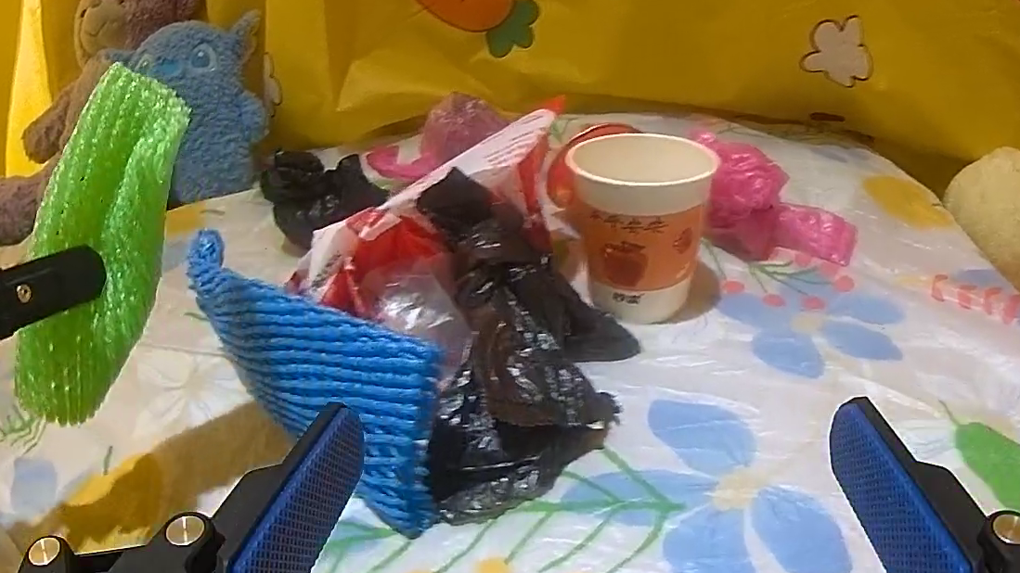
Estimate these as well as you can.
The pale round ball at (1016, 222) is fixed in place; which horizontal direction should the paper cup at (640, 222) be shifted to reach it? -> Right.
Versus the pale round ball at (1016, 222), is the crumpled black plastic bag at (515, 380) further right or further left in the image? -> Left.
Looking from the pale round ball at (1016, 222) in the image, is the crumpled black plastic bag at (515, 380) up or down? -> Down.
